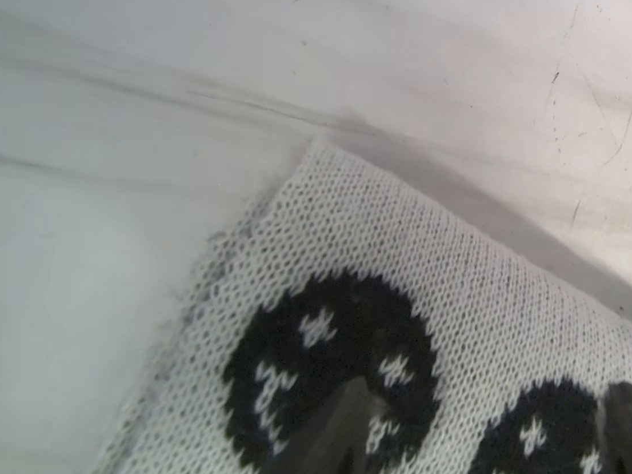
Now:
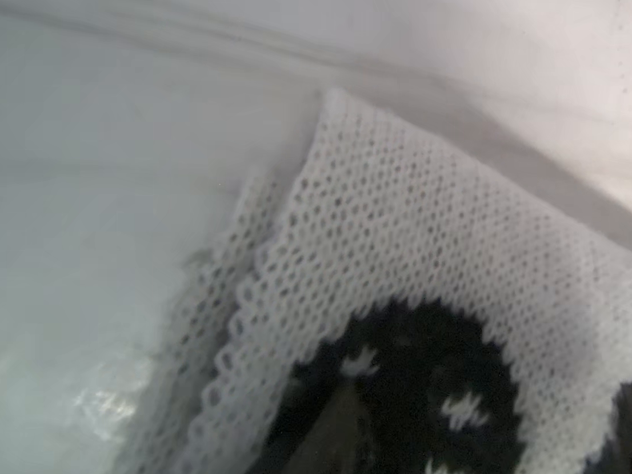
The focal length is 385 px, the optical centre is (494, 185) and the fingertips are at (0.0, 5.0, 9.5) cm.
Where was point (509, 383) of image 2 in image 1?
[429, 350]
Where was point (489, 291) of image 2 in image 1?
[418, 278]
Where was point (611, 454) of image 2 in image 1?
[510, 421]
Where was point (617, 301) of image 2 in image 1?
[524, 303]
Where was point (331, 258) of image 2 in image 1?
[300, 233]
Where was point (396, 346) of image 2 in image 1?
[347, 308]
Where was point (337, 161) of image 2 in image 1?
[313, 176]
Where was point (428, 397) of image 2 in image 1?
[371, 357]
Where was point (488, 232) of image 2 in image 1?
[420, 237]
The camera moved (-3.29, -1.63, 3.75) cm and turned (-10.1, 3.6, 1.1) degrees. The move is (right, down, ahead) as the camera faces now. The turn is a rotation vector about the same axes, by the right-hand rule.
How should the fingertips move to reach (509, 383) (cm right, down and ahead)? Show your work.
Match in image 1: (429, 350)
Lens distortion: small
Corrected for the turn = (429, 350) rotated by (10.1, -3.6, -1.1) degrees = (411, 277)
Disparity in y = 277 − 383 = -106 px
Pixels from centre = 277 − 185 = 92 px
Depth = (focal length × move down − pixels from centre × move ahead) ÷ disparity = (385 × (-1.63) − 92 × 3.75) ÷ (-106) = (-627.55 − 345) ÷ (-106) = -972.55 ÷ (-106) = 9.2 cm
Right of the camera ≈ 0.3 cm
Down from the camera ≈ 4.4 cm
Offset = (right, down, depth) − fingertips = (0.3, 4.4, 9.2) − (0.0, 5.0, 9.5) = (0.3, -0.6, -0.3) cm
Between the fingers? yes
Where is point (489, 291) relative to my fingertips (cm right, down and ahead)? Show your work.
Match in image 1: (418, 278)
Lens distortion: small
Corrected for the turn = (418, 278) rotated by (10.1, -3.6, -1.1) degrees = (396, 211)
Disparity in x = 396 − 489 = -93 px
Pixels from centre = 396 − 494 = -98 px
Depth = (focal length × move right − pixels from centre × move ahead) ÷ disparity = (385 × (-3.29) − (-98) × 3.75) ÷ (-93) = (-1266.65 − (-367.5)) ÷ (-93) = -899.15 ÷ (-93) = 9.7 cm
Right of the camera ≈ -0.1 cm
Down from the camera ≈ 2.5 cm
Offset = (right, down, depth) − fingertips = (-0.1, 2.5, 9.7) − (0.0, 5.0, 9.5) = (-0.1, -2.5, 0.2) cm
Between the fingers? no
